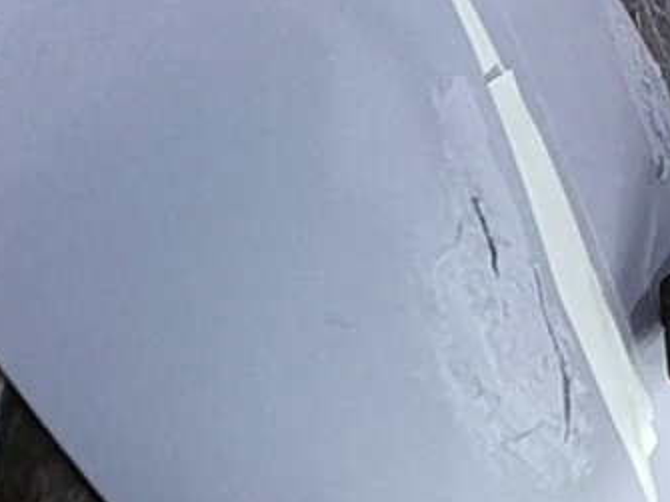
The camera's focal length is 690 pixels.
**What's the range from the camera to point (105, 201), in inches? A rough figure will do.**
I'd say 3 inches.

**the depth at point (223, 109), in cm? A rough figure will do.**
Roughly 9 centimeters.

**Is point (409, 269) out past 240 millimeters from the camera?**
no

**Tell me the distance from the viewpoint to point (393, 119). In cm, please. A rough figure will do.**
That's 11 centimeters.

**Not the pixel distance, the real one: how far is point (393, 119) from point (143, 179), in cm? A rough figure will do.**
That's roughly 4 centimeters.

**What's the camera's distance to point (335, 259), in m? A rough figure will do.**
Depth: 0.10 meters.

